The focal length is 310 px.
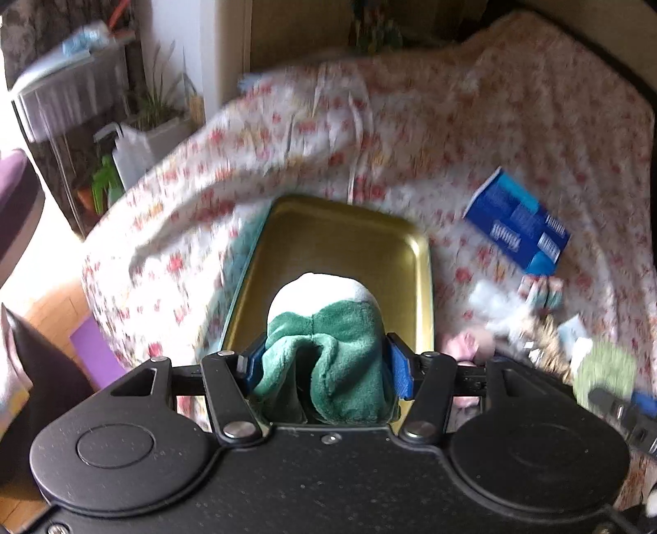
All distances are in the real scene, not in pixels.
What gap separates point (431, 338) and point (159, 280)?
29.4cm

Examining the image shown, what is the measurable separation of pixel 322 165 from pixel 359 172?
0.054m

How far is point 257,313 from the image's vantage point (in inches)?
11.71

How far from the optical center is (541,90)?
0.593m

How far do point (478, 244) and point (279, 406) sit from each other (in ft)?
1.214

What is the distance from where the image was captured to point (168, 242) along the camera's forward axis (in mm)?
327

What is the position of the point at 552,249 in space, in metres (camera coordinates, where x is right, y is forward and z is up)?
(0.291, 0.329, 0.024)

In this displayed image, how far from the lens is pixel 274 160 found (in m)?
0.375

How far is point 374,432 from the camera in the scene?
61 mm

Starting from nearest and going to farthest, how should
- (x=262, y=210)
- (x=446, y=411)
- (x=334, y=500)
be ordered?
(x=334, y=500) < (x=446, y=411) < (x=262, y=210)

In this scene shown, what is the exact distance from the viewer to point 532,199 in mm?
365

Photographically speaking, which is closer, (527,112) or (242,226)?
(242,226)

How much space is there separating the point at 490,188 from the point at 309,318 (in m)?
0.357

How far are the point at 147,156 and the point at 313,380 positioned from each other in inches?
22.17

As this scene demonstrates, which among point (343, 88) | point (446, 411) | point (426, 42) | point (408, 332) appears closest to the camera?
point (446, 411)

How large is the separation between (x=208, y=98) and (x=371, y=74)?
0.946ft

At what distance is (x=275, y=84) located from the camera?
0.382 m

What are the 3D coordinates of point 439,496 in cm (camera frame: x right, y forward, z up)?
(1.9, 4.0, -4.0)

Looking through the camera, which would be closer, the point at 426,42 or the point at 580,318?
the point at 580,318

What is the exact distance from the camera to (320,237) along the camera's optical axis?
0.360 meters

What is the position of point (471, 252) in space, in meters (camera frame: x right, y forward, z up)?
(0.187, 0.382, 0.021)

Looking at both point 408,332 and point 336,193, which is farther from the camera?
point 336,193

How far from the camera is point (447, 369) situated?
0.089 meters
